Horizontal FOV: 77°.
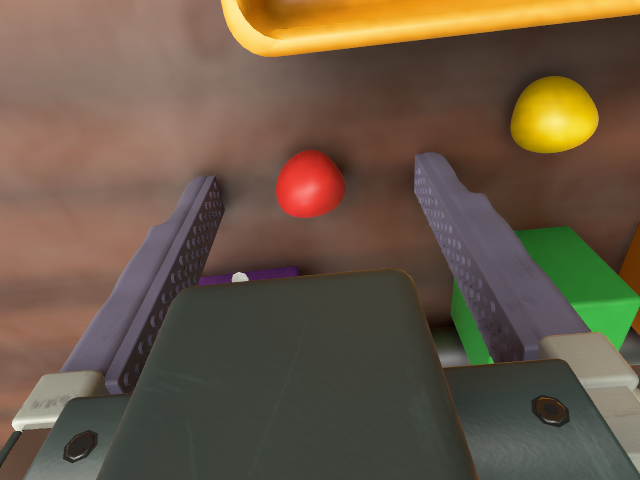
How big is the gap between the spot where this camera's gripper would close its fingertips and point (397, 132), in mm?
38

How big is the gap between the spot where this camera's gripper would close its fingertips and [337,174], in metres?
0.02

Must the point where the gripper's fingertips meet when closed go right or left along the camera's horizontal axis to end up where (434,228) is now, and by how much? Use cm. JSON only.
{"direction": "right", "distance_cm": 4.2}

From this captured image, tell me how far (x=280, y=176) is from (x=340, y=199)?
0.079 feet

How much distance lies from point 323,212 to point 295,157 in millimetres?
23

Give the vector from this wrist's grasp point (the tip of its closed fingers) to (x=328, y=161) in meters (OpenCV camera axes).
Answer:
(0.005, -0.005, -0.020)

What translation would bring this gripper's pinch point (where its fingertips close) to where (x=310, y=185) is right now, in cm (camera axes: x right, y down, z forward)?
(-0.2, 0.4, -2.6)

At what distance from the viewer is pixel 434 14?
9.1 centimetres

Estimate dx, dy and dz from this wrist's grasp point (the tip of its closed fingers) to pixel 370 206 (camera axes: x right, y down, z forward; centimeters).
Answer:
(2.3, 0.9, 0.7)

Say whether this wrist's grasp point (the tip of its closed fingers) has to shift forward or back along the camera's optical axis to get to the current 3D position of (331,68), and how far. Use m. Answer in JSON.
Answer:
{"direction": "back", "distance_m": 0.025}

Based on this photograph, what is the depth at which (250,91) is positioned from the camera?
0.15 metres

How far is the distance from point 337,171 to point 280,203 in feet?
0.08

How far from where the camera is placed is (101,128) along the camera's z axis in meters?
0.15

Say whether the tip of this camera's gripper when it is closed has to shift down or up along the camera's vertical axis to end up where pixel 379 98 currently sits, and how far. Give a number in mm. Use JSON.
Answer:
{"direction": "up", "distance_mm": 29}

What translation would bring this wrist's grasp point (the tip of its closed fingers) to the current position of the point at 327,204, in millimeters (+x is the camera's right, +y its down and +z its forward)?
(4, 11, -21)

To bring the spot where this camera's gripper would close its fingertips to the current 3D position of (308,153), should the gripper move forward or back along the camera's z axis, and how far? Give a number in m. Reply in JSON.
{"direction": "back", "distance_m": 0.020}

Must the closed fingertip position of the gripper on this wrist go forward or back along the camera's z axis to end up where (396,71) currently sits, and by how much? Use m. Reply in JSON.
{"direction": "back", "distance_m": 0.024}

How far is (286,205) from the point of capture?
14.7cm

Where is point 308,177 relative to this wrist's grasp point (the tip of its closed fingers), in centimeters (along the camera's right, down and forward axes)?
(-0.3, 0.2, -2.5)

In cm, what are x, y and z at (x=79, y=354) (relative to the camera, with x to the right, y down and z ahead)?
(-5.3, 2.5, 8.8)
